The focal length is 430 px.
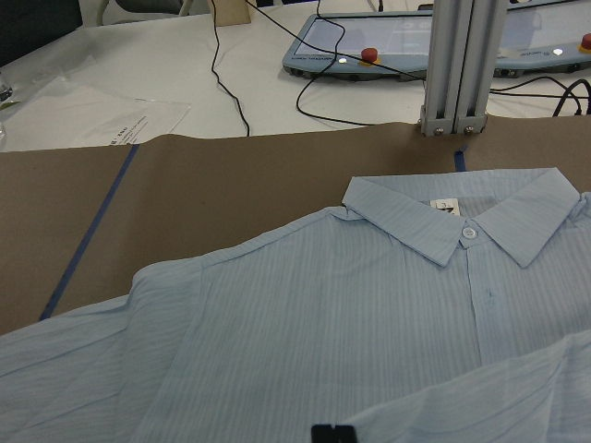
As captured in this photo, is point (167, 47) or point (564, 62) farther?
point (167, 47)

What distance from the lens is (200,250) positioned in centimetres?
42.7

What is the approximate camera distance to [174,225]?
1.494 feet

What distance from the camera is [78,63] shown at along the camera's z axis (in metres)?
1.03

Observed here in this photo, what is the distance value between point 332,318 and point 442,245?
12.2 centimetres

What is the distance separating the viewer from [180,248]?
1.420 ft

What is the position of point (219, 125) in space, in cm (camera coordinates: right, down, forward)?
(-13.8, -17.0, 76.4)

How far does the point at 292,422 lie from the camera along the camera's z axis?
0.30 m

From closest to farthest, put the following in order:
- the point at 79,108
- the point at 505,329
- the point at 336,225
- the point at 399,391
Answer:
the point at 399,391 < the point at 505,329 < the point at 336,225 < the point at 79,108

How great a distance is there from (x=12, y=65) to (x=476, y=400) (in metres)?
1.26

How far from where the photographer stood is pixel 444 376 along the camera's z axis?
31.1 cm

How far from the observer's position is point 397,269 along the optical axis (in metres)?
0.38

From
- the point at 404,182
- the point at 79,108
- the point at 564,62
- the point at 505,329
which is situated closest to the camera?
the point at 505,329

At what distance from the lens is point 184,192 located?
1.608ft

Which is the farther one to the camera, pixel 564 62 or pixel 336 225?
pixel 564 62

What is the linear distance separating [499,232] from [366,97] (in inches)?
17.22

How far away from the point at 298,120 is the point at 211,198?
31.9 cm

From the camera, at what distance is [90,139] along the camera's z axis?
0.77 m

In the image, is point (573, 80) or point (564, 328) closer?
point (564, 328)

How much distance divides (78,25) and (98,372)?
1.15m

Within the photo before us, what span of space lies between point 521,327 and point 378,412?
0.13 meters

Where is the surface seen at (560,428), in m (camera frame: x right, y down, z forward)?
(0.173, 0.137, 0.278)

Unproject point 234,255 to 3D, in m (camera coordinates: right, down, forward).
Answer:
(-0.061, 0.034, 0.413)
